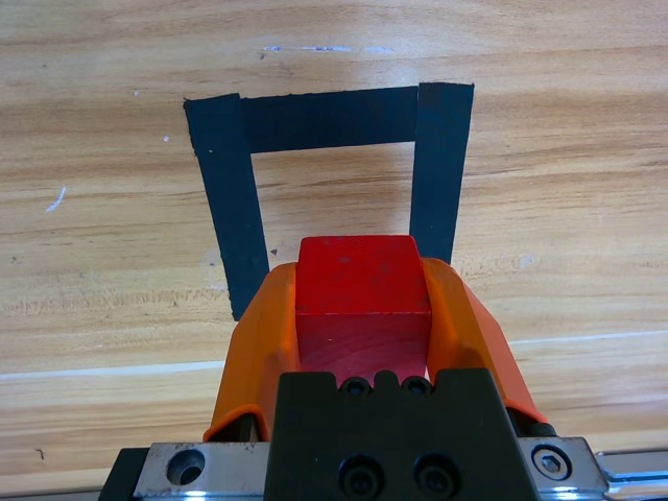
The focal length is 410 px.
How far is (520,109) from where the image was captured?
15.0cm

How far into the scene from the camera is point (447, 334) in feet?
0.34

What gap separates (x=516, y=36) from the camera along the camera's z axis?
5.37 inches

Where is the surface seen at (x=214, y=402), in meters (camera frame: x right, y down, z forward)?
(-0.067, 0.084, 0.232)

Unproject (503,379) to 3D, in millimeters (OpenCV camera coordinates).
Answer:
(37, 27, 88)

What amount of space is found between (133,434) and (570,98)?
0.925 feet

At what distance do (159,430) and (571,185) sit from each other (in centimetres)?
25.4

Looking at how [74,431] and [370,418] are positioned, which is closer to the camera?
[370,418]

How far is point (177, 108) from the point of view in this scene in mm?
144

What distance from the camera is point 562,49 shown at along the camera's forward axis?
0.457 ft

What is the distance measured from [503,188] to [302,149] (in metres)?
0.08

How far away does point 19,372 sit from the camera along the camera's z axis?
21.2cm

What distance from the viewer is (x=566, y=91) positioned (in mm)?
147

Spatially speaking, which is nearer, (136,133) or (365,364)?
(365,364)

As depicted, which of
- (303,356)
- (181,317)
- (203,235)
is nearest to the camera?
(303,356)

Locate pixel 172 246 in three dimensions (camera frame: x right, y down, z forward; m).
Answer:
(-0.069, -0.003, 0.175)

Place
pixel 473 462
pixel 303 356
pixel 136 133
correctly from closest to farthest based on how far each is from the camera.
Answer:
pixel 473 462
pixel 303 356
pixel 136 133

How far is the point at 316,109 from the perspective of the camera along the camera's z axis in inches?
5.79

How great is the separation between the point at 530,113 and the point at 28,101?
17.9 cm

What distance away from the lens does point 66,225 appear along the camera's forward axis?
0.17 meters

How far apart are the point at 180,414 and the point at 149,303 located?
8.4 cm

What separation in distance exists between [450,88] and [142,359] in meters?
0.19

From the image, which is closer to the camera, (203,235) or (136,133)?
(136,133)
